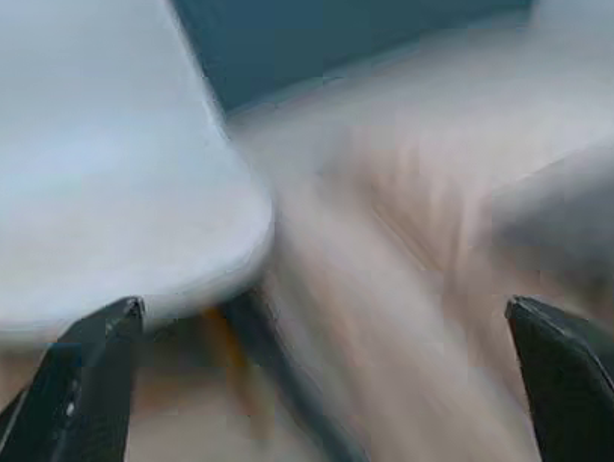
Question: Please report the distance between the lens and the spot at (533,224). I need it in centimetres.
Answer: 48.1

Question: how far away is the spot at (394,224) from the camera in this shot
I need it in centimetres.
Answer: 73.8

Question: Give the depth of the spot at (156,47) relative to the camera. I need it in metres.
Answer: 0.934

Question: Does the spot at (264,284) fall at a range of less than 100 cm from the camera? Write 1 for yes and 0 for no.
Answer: 1

